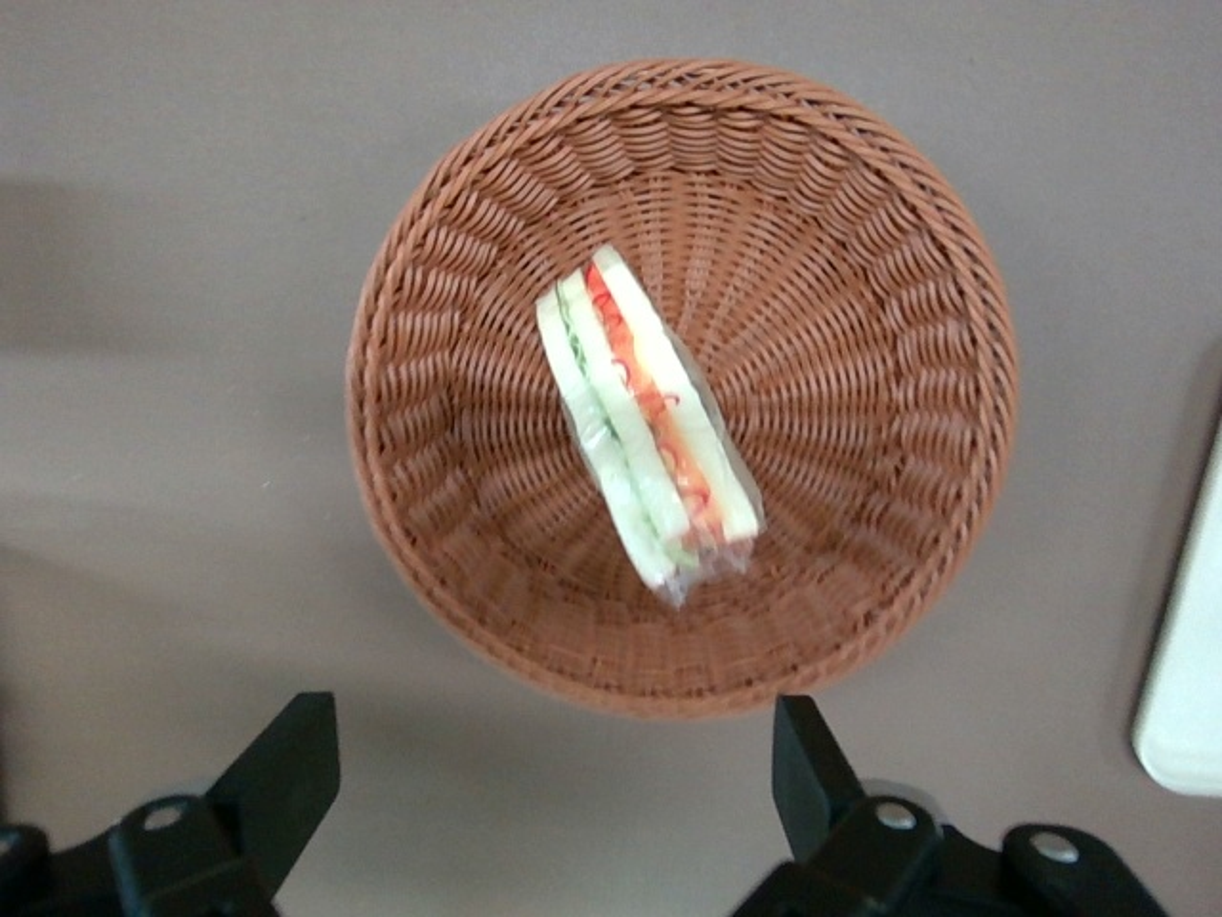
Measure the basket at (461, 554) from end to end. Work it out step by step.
Real span ≈ 28.7 cm
Edge pixels: (350, 389), (1014, 389)
Span in pixels = 1014 − 350 = 664 px
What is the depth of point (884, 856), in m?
0.096
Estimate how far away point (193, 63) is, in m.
0.344
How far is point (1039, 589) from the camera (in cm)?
39.9
